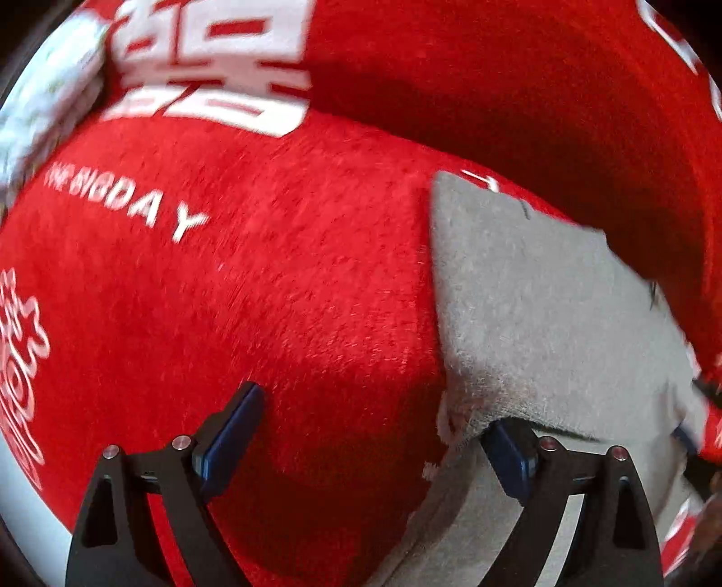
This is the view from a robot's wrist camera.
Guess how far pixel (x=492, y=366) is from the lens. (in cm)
12.6
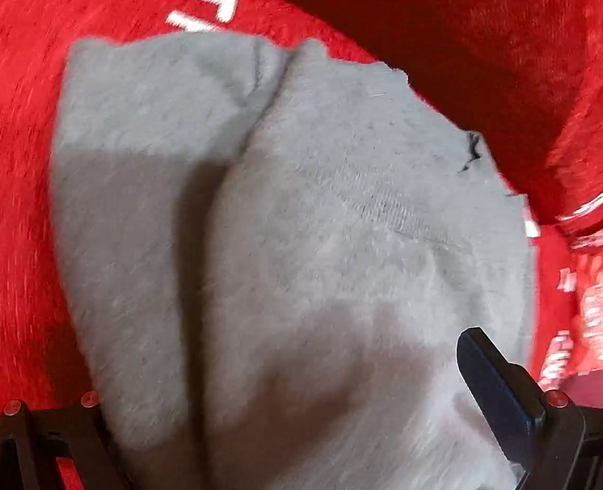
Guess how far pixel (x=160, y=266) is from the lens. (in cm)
11.4
